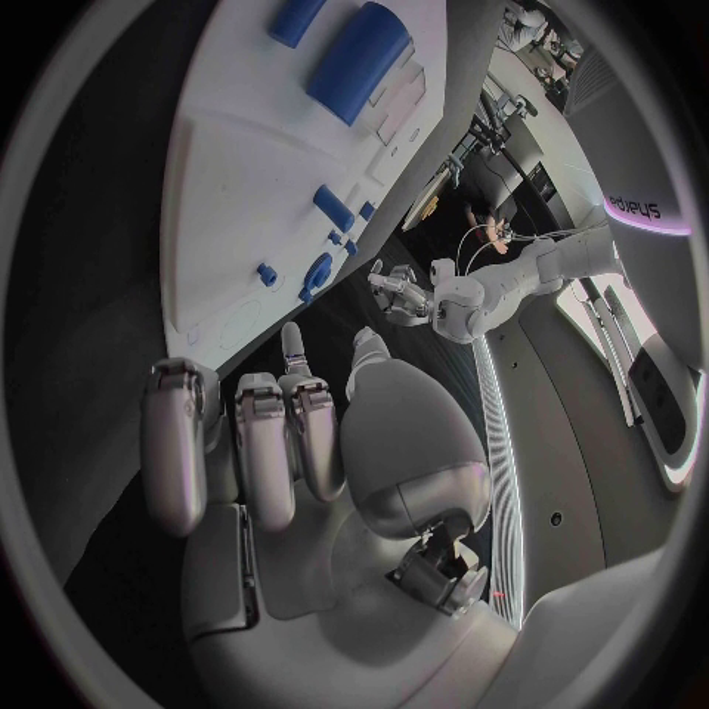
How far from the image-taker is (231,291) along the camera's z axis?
0.137 metres

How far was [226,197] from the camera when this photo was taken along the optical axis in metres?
0.080

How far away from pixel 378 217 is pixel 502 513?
156.4 centimetres

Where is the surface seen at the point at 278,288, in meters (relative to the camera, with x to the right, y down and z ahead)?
(-0.092, -0.069, 0.246)

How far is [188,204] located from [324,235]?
0.212 m

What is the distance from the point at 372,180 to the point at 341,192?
3.02 inches

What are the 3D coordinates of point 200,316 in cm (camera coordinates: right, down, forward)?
(-10.7, -2.2, 11.9)

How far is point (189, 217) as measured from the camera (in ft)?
0.220

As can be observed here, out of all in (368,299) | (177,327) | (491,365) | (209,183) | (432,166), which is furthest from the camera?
(491,365)

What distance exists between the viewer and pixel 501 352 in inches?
73.84

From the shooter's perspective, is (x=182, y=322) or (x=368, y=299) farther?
(x=368, y=299)

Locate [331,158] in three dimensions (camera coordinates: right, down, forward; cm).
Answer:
(-1.5, -13.3, 13.7)

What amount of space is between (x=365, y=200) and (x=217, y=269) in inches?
9.68

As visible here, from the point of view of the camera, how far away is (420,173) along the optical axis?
0.447m

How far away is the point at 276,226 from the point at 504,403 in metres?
2.081

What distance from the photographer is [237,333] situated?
21.8 cm

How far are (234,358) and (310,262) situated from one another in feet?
0.533

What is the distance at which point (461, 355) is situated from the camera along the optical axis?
6.549ft

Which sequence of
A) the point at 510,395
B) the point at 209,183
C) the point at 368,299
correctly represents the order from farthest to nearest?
the point at 510,395
the point at 368,299
the point at 209,183

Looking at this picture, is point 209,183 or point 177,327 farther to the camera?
point 177,327

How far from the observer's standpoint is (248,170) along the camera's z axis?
80 millimetres

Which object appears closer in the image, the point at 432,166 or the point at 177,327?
the point at 177,327

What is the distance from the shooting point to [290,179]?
0.113 metres
